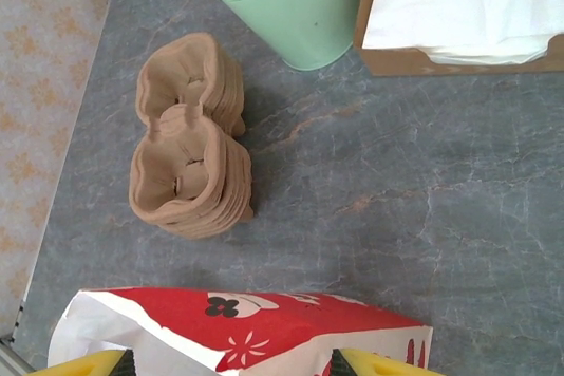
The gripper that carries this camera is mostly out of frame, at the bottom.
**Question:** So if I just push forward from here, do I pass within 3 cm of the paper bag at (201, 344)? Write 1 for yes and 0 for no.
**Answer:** 0

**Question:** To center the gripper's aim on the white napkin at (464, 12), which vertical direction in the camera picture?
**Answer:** up

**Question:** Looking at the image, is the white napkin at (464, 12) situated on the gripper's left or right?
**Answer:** right

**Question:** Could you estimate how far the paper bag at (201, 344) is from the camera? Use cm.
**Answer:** 16.1 cm

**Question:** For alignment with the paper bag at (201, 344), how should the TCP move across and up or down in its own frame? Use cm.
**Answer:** left 1.2 cm and down 4.5 cm

